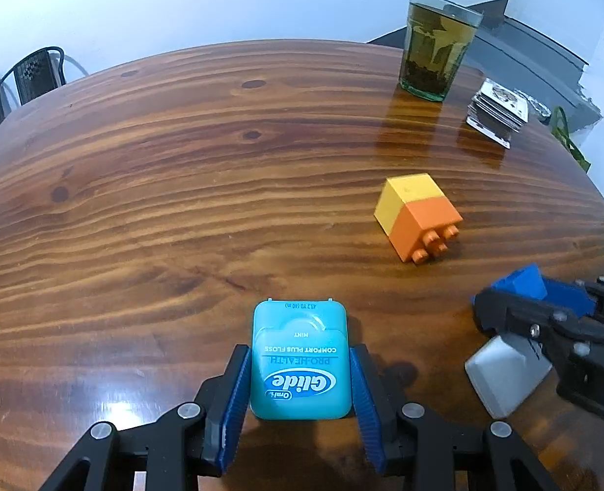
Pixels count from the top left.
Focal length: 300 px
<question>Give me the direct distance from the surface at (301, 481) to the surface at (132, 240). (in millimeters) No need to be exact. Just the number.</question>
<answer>163</answer>
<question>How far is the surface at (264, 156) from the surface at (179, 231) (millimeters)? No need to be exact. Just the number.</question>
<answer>87</answer>
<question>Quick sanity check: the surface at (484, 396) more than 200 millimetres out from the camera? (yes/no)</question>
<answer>No.</answer>
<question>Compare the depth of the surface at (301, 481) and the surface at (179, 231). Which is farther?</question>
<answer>surface at (179, 231)</answer>
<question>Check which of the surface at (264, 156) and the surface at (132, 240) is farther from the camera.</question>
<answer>surface at (264, 156)</answer>
